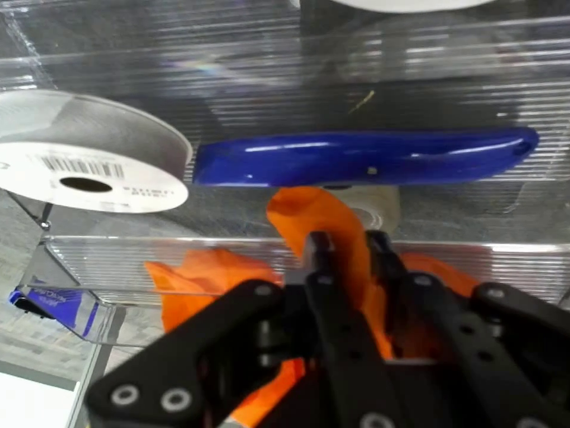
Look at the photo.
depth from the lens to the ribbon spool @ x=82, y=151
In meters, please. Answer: 0.142 m.
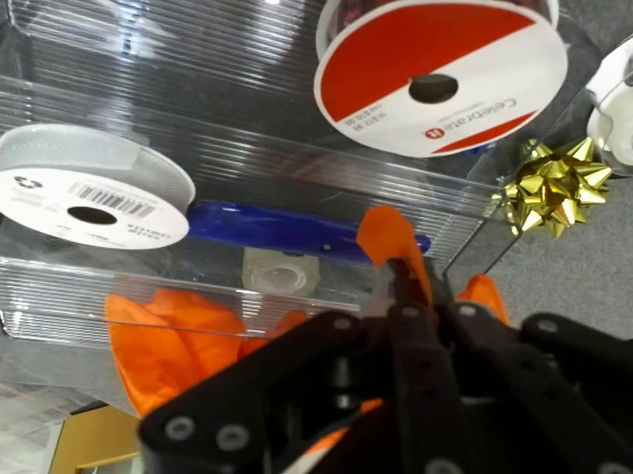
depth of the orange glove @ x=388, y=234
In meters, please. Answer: 0.178 m.
